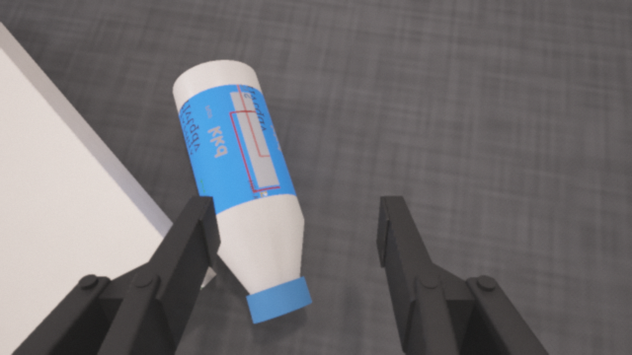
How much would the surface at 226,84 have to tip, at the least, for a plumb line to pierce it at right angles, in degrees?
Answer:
20
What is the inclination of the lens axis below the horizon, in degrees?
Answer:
75
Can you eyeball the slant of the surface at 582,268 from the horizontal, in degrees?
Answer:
0
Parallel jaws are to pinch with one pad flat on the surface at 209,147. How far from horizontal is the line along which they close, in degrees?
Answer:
69
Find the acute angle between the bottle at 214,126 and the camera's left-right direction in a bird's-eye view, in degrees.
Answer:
71
